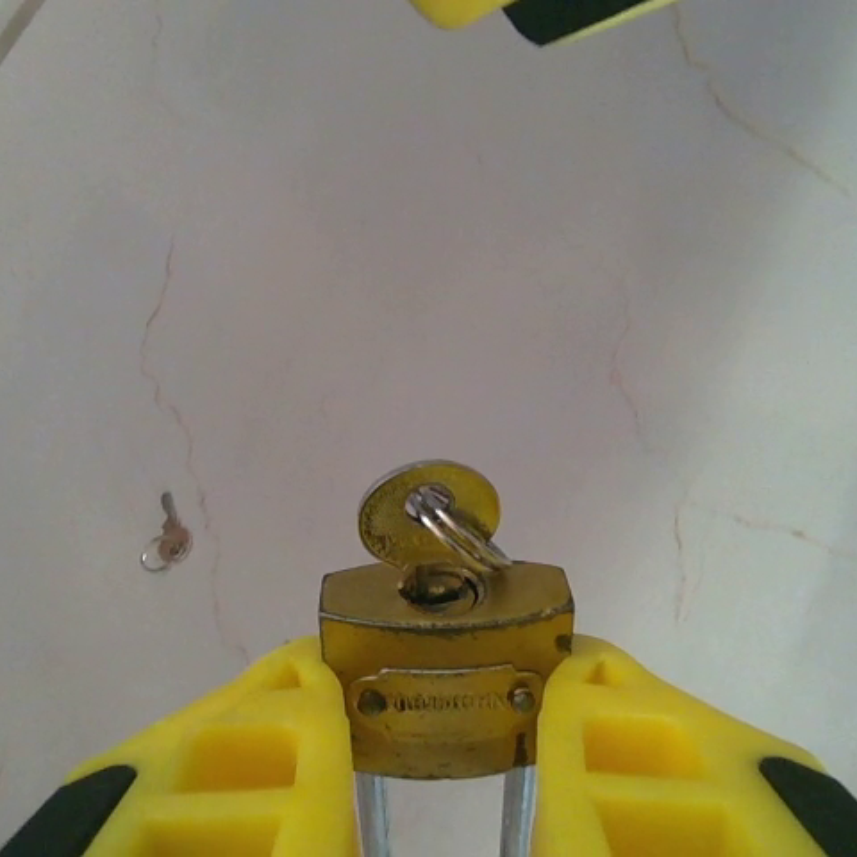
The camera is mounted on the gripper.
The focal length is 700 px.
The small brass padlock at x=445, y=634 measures 30 mm across.
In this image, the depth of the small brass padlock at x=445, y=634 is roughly 82 mm.
